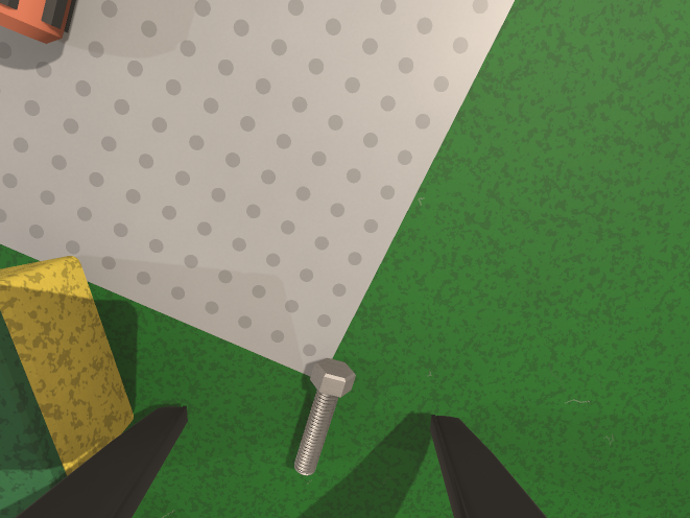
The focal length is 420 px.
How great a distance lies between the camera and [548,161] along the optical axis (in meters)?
0.13

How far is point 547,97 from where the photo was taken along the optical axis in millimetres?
127

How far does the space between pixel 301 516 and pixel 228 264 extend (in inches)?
3.98

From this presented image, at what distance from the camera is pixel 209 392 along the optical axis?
150mm

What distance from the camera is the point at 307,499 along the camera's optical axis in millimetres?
161

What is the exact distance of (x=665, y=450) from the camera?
15.5 cm

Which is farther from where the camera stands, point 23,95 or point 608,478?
point 608,478

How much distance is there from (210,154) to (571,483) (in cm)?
17.5

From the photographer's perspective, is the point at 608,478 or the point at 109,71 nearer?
the point at 109,71

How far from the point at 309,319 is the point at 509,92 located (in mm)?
96

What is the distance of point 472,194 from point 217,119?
0.08m

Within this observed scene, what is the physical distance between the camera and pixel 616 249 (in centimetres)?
13.8

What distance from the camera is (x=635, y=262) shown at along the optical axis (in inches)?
5.47

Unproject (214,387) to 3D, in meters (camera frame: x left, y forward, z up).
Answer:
(0.046, 0.150, -0.045)

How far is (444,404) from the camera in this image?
15.1 cm

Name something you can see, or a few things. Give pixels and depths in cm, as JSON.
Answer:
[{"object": "bolt", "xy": [330, 389], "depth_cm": 13.6}]

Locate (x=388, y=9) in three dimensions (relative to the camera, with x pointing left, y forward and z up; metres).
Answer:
(-0.013, 0.122, 0.072)
